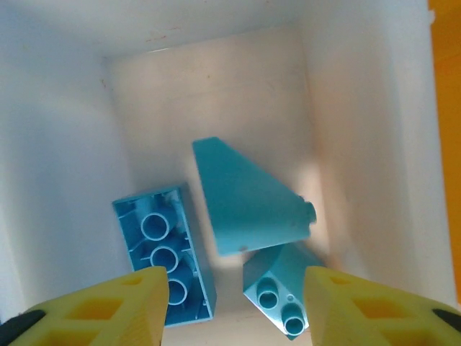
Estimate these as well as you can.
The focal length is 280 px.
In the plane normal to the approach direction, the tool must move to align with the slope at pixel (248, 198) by 0.5 cm right and 1.4 cm up.
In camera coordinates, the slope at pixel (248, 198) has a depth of 11.3 cm.
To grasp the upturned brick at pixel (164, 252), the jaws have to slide left.
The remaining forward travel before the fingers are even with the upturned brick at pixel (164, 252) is 3.3 cm.
